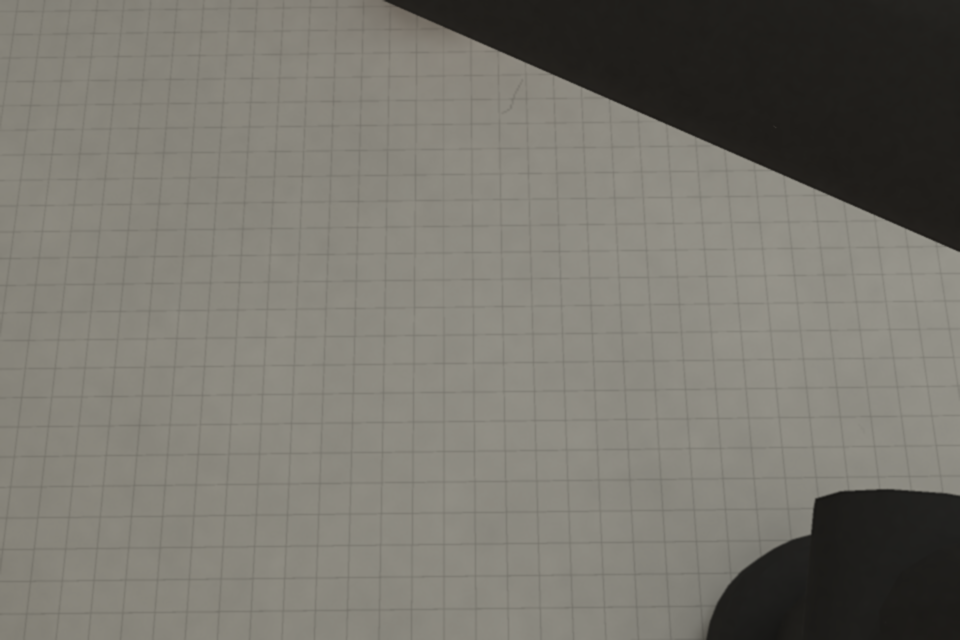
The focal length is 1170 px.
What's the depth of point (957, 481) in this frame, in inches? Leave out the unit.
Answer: 17.8
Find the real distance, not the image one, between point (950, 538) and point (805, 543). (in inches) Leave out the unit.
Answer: 4.2
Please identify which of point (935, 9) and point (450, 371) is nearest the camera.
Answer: point (935, 9)
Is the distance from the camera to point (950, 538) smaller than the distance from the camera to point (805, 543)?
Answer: yes
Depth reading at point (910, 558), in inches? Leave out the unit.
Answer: 12.2
